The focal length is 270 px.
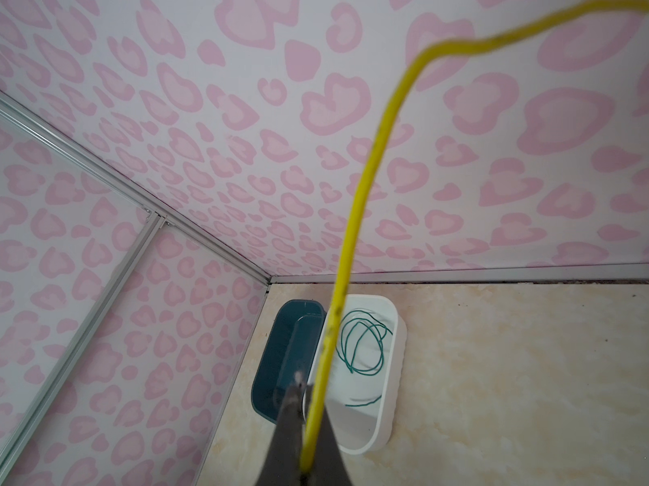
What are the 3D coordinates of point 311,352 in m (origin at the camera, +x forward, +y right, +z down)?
(0.641, -0.033, 0.244)

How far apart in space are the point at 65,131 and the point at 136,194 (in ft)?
0.60

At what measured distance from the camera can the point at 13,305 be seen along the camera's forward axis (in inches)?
20.19

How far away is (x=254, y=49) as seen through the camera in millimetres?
313

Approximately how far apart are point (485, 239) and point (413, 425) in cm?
30.1

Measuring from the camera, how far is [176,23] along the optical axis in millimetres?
313

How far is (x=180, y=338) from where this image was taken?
2.456 ft

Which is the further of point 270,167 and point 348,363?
point 348,363

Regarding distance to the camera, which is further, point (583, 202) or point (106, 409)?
point (106, 409)

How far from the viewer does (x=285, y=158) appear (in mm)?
445

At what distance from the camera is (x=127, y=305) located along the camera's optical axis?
663 millimetres

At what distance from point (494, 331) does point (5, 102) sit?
100.8cm

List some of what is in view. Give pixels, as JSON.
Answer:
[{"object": "cable", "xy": [352, 235]}]

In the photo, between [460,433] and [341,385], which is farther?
[341,385]

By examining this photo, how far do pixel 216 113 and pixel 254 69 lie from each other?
110mm

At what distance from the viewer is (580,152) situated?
0.31 m

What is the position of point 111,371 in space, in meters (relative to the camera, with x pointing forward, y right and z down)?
(0.625, -0.528, 0.298)

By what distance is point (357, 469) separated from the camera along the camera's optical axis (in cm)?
46.2
